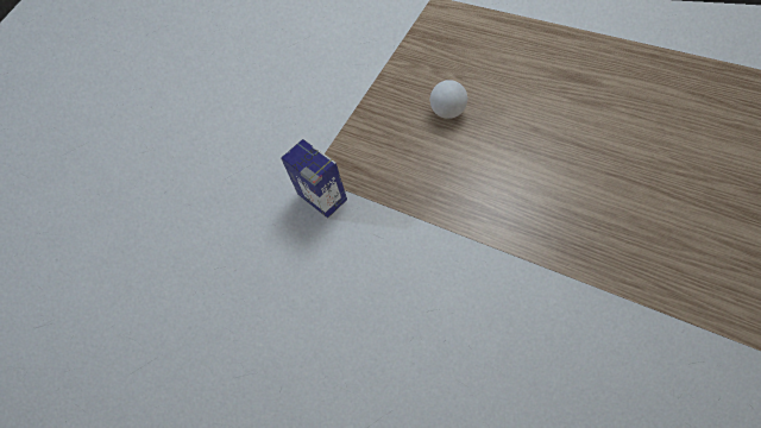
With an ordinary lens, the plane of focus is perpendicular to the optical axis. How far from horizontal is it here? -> 31°.
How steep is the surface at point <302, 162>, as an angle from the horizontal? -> 0°.
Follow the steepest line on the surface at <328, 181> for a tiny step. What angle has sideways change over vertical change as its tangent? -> 0°.
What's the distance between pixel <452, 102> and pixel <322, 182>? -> 164 mm.
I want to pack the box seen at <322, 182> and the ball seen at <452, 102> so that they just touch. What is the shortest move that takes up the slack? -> 133 mm.
